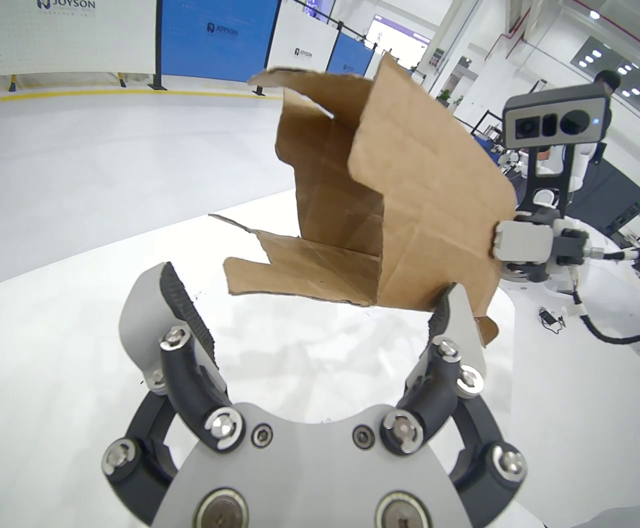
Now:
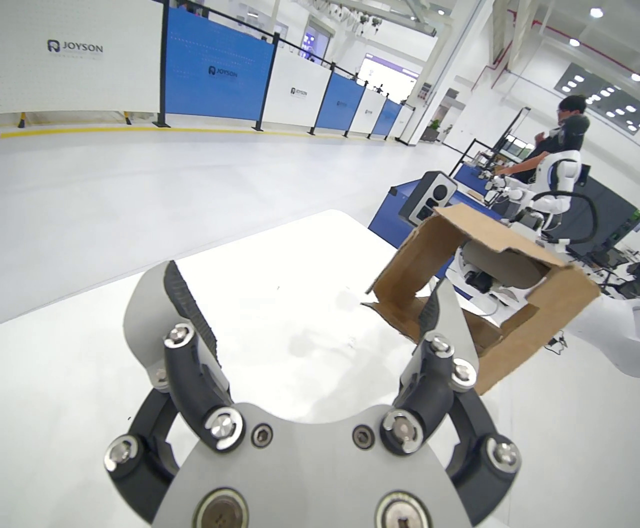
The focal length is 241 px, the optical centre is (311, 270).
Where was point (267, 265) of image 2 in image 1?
[279, 230]
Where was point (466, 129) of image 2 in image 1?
[478, 101]
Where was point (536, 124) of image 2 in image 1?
hidden
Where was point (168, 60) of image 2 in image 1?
[164, 15]
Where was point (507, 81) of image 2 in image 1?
[523, 51]
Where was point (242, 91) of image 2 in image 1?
[242, 51]
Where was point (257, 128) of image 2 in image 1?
[258, 92]
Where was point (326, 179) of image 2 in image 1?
hidden
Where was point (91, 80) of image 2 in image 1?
[83, 39]
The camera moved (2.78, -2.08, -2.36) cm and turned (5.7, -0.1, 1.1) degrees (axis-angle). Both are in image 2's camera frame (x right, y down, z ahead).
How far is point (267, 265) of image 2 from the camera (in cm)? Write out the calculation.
Match in image 1: (279, 230)
Lens distortion: small
With the camera's turn undone = (279, 230) rotated by (-5.7, 0.1, -1.1) degrees = (279, 255)
Shift in x = 279 − 267 = 12 px
Pixels from centre = 279 − 311 = -32 px
Depth = (focal length × move right − pixels from centre × move ahead) ÷ shift = (241 × 2.78 − (-32) × (-2.36)) ÷ 12 = (669.98 − 75.52) ÷ 12 = 594.46 ÷ 12 = 49.5 cm
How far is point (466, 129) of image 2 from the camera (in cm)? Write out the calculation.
Match in image 1: (478, 101)
Lens distortion: too large to triangulate
Depth by eye ≈ 555.1 cm
